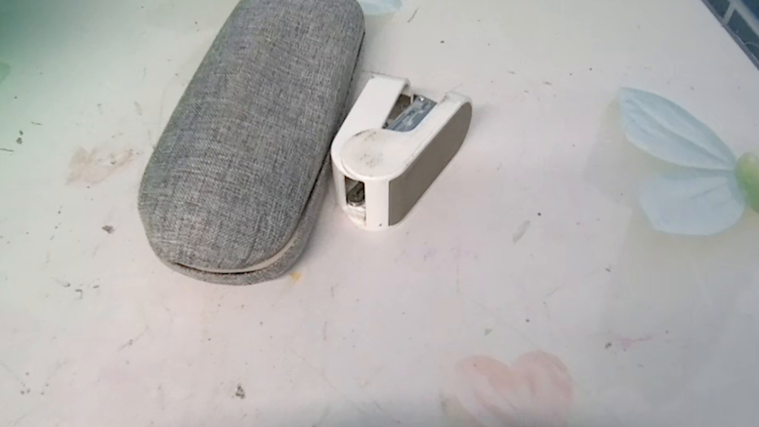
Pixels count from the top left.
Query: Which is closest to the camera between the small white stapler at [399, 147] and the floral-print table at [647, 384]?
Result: Pretty sure it's the floral-print table.
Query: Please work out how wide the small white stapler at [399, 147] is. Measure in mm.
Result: Maybe 43 millimeters.
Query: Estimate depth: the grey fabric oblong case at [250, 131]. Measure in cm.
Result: Somewhere near 20 centimeters.
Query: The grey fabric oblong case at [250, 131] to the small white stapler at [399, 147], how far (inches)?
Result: I get 2 inches.
